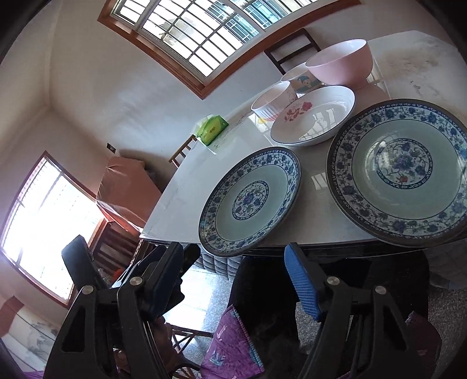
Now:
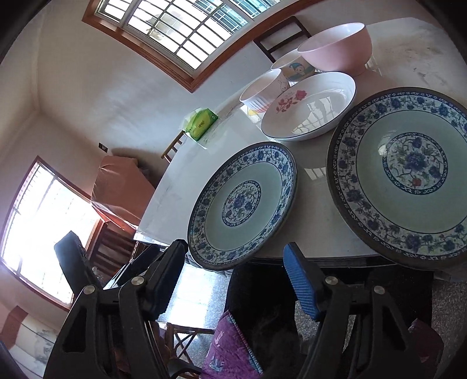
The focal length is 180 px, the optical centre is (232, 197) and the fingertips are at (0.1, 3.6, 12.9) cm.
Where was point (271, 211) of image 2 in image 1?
[277, 205]
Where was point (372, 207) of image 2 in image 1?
[364, 199]
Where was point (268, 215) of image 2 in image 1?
[275, 209]
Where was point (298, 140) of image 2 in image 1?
[303, 145]
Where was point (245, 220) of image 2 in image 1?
[253, 214]
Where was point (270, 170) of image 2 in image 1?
[277, 172]
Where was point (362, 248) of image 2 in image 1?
[355, 233]
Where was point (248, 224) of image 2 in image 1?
[256, 218]
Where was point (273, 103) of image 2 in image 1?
[282, 113]
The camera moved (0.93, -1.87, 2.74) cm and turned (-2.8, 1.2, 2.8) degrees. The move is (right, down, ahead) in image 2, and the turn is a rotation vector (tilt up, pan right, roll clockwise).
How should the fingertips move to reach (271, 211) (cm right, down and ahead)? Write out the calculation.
Match in image 1: (277, 205)
Lens distortion: small
With the camera's turn undone = (277, 205) rotated by (2.8, -1.2, -2.8) degrees = (273, 194)
Disparity in y = 194 - 211 = -17 px
Pixels from centre = 194 - 197 = -3 px
Depth = (focal length * move down - pixels from centre * move ahead) / disparity = (180 * (-1.87) - (-3) * 2.74) / (-17) = (-336.6 - (-8.22)) / (-17) = -328.38 / (-17) = 19.3 cm
Right of the camera = (x - centre x) * depth / focal length = (271 - 232) * 19.3 / 180 = 4.2 cm
Down from the camera = (y - centre y) * depth / focal length = (211 - 197) * 19.3 / 180 = 1.5 cm
Offset = (right, down, depth) - fingertips = (4.2, 1.5, 19.3) - (0.1, 3.6, 12.9) = (4.1, -2.1, 6.4) cm
If I closed now, would that point be between the fingertips? no
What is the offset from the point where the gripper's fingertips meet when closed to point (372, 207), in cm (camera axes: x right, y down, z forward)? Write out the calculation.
Match in image 1: (364, 199)
Lens distortion: too large to triangulate
Depth by eye ~ 11.2 cm
Right of the camera ~ 11.3 cm
Down from the camera ~ 0.8 cm
Offset = (right, down, depth) - fingertips = (11.3, 0.8, 11.2) - (0.1, 3.6, 12.9) = (11.2, -2.8, -1.7) cm
If I closed now, would that point be between the fingertips? no
